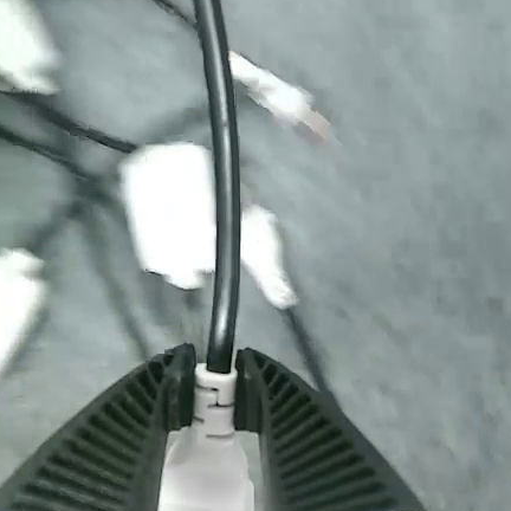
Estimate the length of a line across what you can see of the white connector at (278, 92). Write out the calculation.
Actual size ≈ 1.3 cm
Opposite edges: (269, 110), (285, 81)
Size in pixels = √((285 - 269)² + (110 - 81)²) = 33 px
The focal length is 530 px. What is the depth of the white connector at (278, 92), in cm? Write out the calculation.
Distance from the camera = focal length × actual size / size in pixels = 530 × 1.3 / 33 = 20.9 cm
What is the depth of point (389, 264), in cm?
24.3
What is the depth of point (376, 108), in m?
0.237
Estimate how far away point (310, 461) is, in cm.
9.3
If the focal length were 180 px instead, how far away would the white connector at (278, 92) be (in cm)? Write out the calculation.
Distance from the camera = focal length × actual size / size in pixels = 180 × 1.3 / 33 = 7.1 cm
